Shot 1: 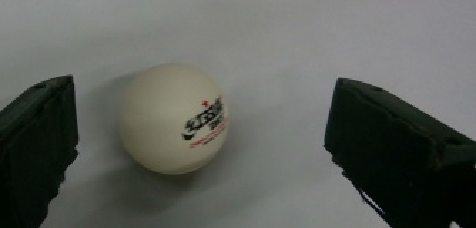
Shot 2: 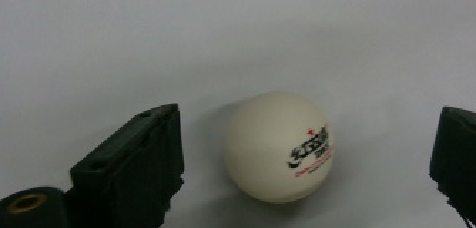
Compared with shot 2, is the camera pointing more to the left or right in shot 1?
Right
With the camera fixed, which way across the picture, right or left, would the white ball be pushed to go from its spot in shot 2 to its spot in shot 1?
Left
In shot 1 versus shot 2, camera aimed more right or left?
Right
